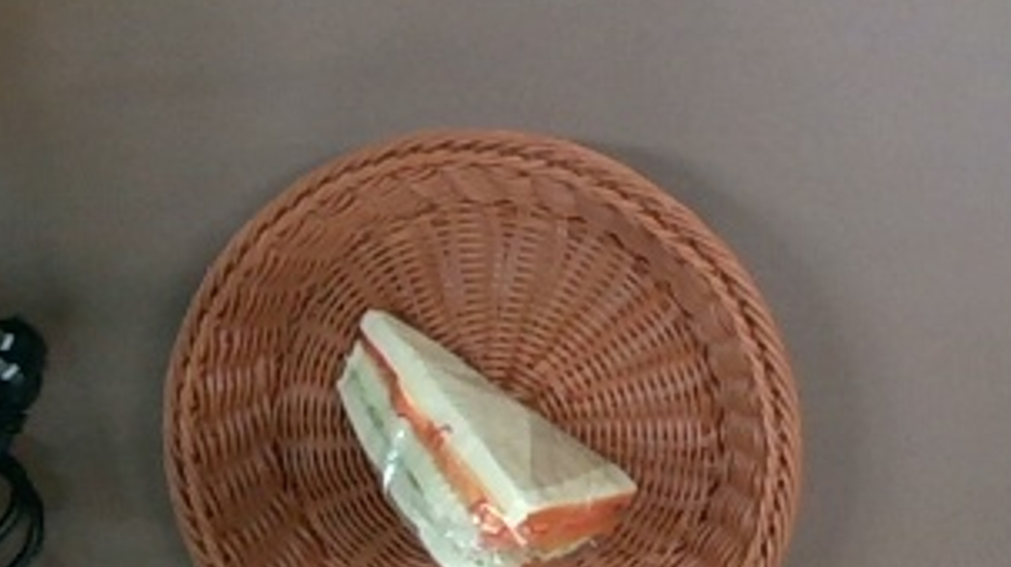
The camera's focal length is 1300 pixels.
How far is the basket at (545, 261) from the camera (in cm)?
59.5
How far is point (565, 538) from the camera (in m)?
0.557
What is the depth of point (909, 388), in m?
0.634
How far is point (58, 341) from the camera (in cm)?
64.7
